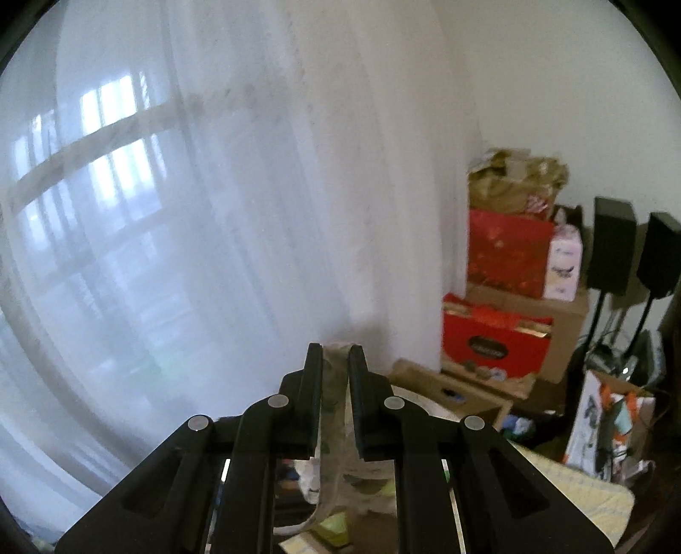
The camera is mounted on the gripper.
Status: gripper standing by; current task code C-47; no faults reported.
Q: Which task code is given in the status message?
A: C-47
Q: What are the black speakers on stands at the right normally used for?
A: Playing sound or music
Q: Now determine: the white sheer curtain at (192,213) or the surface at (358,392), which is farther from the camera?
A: The white sheer curtain at (192,213) is deeper.
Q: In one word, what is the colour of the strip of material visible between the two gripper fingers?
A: Beige
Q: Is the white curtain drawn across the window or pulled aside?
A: The white curtain is drawn across the window.
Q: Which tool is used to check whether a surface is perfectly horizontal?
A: A spirit level
